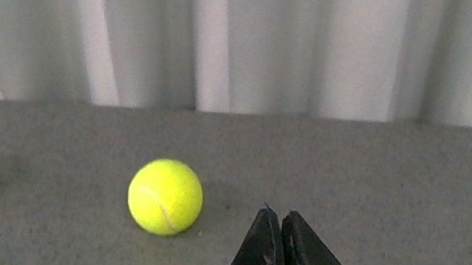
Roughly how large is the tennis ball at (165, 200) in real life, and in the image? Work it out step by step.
True span: about 6.7 cm
Edges: (165, 160), (165, 235)
Span in pixels = 235 - 160 = 75 px
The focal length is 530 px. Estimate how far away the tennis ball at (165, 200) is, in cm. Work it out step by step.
Distance from the camera = focal length * true span / span in pixels = 530 * 6.7 / 75 = 47.3 cm
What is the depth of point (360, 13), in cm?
60.2
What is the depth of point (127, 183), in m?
0.555
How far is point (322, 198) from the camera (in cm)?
53.9
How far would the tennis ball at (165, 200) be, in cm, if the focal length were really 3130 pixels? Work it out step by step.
Distance from the camera = focal length * true span / span in pixels = 3130 * 6.7 / 75 = 279.6 cm
